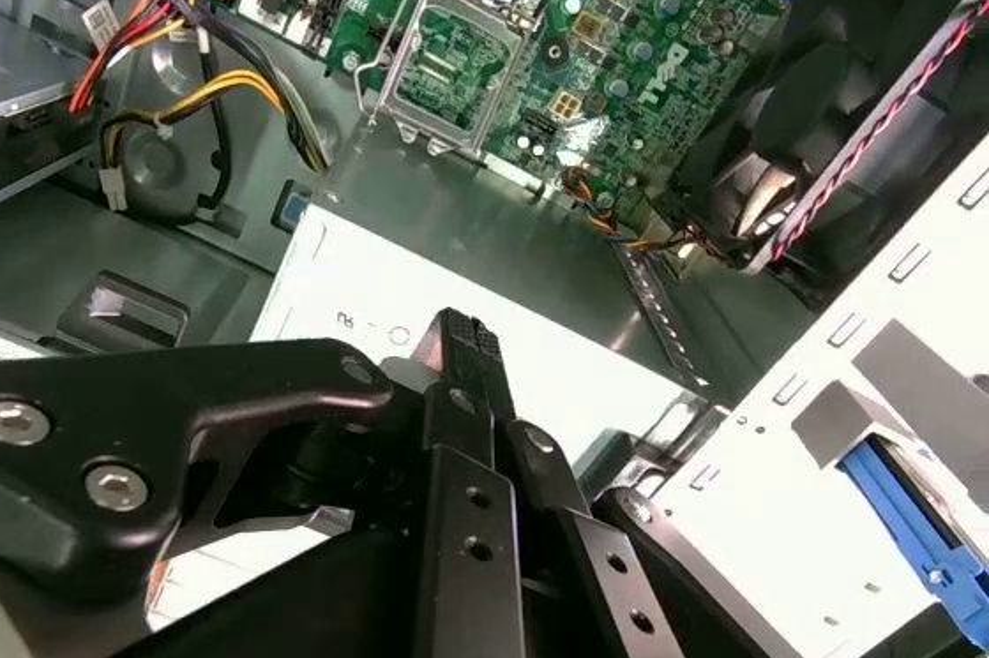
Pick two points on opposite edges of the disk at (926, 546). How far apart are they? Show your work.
Actual size: about 2.5 cm
Endpoints: (908, 560), (954, 525)
Apparent size = sqrt((954 - 908)^2 + (560 - 525)^2) = 58 px
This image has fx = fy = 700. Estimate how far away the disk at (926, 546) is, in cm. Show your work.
Depth = focal length * actual size / apparent size = 700 * 2.5 / 58 = 30.2 cm
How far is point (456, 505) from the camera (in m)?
0.09
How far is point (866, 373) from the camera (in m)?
0.35
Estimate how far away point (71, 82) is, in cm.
28.0
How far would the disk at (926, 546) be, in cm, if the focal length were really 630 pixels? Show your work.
Depth = focal length * actual size / apparent size = 630 * 2.5 / 58 = 27.2 cm
